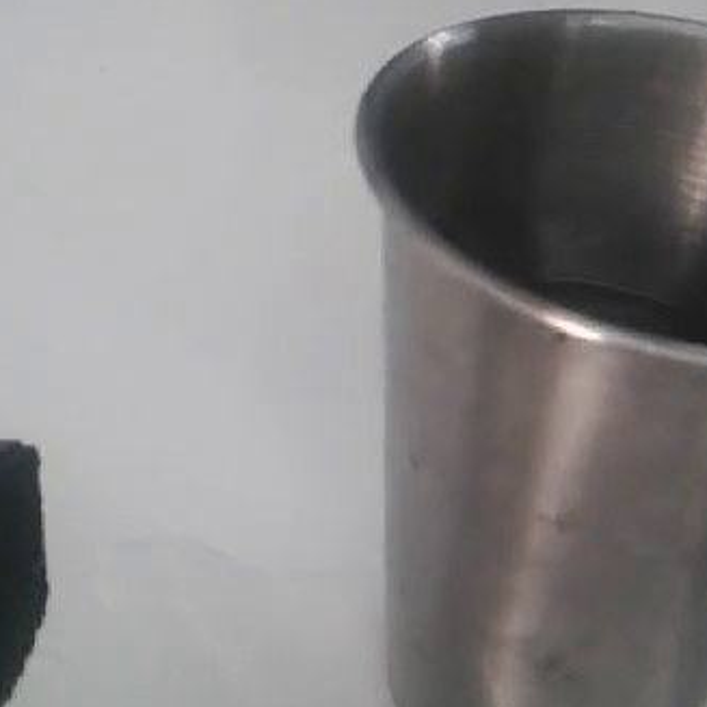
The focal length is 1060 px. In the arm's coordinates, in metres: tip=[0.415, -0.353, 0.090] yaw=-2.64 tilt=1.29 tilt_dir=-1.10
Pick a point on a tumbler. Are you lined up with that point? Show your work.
Tumbler: pixel (667, 398)
Going straight down, the gripper lands: below the picture
Error right in the picture ≈ 0.023 m
Error up in the picture ≈ 0.004 m
Picture right, in the arm's axes = (cos(yaw), sin(yaw)) = (cos(-2.64), sin(-2.64)) = (-0.877, -0.481)
Picture up, in the arm's axes = (-sin(yaw), cos(yaw)) = (0.481, -0.877)
Move = error right × picture right + error up × picture up = 0.023 × (-0.877, -0.481) + 0.004 × (0.481, -0.877) = (-0.018, -0.015) m
Target = tip + move = (0.415, -0.353) + (-0.018, -0.015) = (0.397, -0.368) m
Length of the move = √((-0.018)² + (-0.015)²) = 0.023 m
Lined up (within 0.02 m)? 0.023 ≥ 0.02, so no
